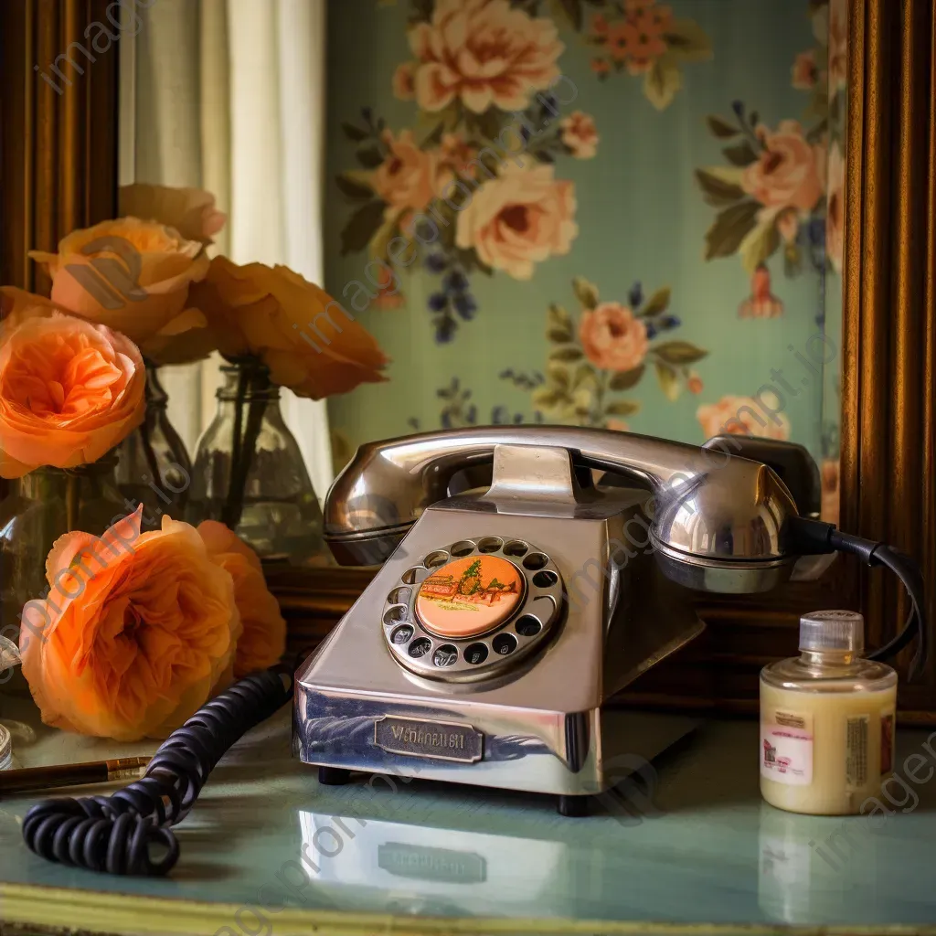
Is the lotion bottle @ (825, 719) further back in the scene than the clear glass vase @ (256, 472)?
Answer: no
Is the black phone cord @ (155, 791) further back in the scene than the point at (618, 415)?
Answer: no
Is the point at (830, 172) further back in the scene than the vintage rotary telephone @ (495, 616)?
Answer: yes
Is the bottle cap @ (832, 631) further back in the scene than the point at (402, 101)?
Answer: no
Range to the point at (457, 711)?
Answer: around 86.4 cm
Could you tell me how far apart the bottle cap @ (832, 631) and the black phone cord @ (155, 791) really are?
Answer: around 32.4 cm
